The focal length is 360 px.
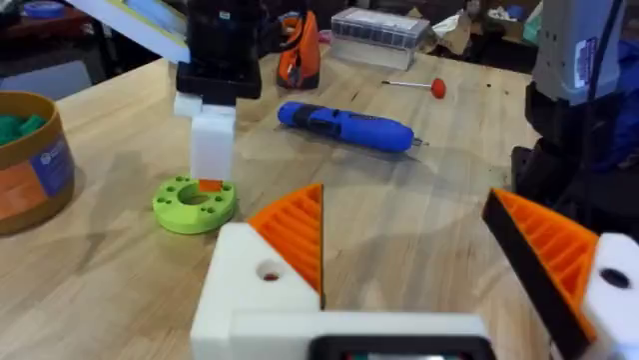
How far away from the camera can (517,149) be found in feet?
1.784

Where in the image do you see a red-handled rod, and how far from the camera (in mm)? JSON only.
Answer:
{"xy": [438, 88], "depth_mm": 703}

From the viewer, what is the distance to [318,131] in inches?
21.51

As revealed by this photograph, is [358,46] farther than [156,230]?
Yes

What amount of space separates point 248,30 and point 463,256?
0.988 ft

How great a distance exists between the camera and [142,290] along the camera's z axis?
323 millimetres

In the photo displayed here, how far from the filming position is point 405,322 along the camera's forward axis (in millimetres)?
101

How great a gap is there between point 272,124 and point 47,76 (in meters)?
1.216

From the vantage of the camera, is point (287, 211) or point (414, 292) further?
point (414, 292)

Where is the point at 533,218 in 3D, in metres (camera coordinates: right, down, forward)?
(0.103, 0.016, 0.172)

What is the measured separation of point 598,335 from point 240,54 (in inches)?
10.59

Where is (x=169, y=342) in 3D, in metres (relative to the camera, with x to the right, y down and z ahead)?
(-0.117, 0.125, 0.287)

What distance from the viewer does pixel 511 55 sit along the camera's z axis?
126.3cm

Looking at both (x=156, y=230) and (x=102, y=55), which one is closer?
(x=156, y=230)

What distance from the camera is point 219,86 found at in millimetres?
280

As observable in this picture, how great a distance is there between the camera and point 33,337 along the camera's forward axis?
283 mm

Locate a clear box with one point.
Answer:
(379,25)

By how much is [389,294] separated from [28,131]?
1.281 ft

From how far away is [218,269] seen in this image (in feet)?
0.430
